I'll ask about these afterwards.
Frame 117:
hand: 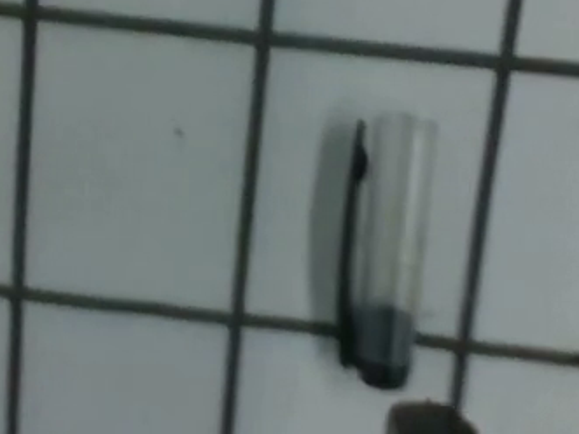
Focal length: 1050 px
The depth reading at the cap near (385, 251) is 24.6 centimetres.
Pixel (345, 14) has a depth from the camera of 24.2 centimetres.
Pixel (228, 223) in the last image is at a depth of 25.0 centimetres.
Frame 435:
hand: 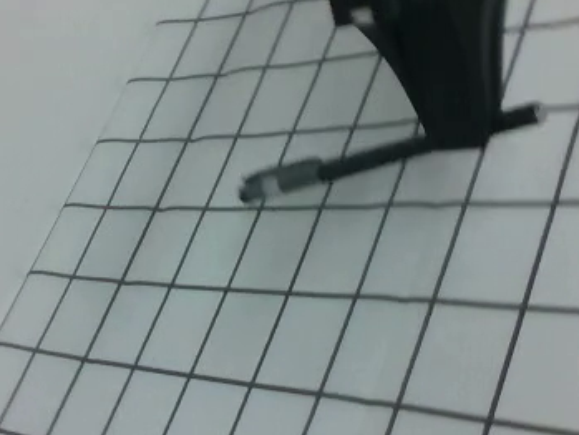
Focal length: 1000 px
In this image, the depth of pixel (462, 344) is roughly 45.2 centimetres.
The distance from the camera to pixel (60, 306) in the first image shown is 25.6 centimetres.
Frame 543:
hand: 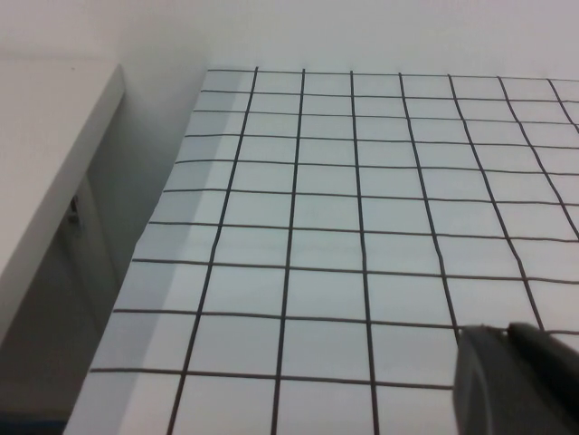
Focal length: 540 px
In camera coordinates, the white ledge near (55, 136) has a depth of 48.1 centimetres.
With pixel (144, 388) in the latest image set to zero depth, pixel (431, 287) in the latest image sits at 6.3 centimetres.
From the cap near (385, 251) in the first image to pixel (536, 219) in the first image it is 3.5 centimetres.
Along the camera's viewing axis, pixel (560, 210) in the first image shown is 24.8 centimetres out.
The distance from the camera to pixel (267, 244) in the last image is 39.6 centimetres.
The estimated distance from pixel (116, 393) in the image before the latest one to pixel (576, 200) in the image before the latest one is 26.2 centimetres.
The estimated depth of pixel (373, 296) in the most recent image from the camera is 35.9 centimetres.
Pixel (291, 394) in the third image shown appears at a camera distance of 30.0 centimetres.
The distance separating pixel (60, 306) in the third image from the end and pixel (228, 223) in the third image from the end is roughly 4.7 centimetres.
